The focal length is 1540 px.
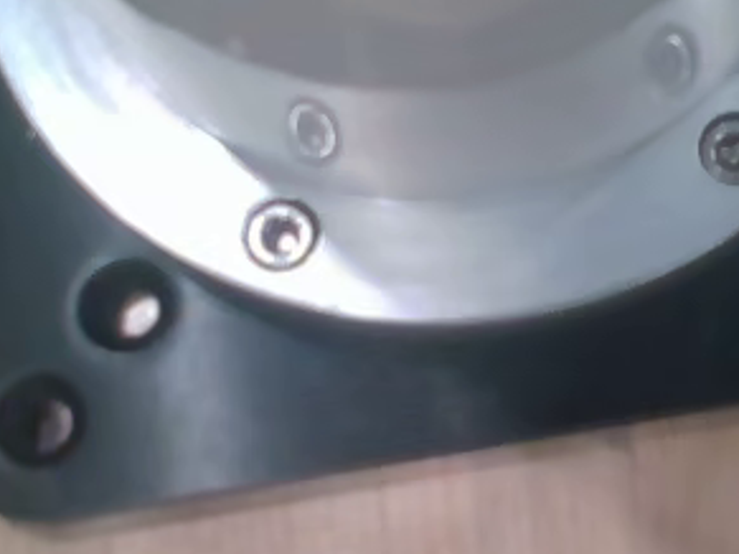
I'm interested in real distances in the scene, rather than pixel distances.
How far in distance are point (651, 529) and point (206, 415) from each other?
5.6 centimetres

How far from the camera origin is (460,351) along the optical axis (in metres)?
0.188

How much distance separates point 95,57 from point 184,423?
4.6 centimetres

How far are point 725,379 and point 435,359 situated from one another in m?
0.035

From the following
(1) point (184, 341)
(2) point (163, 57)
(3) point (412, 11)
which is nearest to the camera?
(3) point (412, 11)

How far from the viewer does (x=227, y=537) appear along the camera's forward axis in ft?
0.627

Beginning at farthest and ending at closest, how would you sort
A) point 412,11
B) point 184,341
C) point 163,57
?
1. point 184,341
2. point 163,57
3. point 412,11

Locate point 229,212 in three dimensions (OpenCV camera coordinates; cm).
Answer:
(-1.6, -0.8, 18.4)

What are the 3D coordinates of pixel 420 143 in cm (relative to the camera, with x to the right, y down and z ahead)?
(0.6, -1.5, 16.9)

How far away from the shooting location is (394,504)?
0.189 m

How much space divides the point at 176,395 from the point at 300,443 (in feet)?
0.055

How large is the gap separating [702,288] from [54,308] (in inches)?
3.17

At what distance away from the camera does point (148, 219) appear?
0.185m

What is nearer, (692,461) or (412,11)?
(412,11)

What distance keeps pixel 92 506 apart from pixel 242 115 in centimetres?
5.2

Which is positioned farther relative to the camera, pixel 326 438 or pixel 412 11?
pixel 326 438

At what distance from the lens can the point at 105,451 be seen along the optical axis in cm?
19.1

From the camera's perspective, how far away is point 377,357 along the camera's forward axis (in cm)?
19.0

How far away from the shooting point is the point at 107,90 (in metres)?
0.190

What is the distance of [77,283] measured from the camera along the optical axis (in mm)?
197

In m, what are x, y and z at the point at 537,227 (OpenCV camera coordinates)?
(0.019, -0.006, 0.178)

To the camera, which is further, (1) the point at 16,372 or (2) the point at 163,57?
(1) the point at 16,372

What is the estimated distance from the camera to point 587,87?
0.165 m
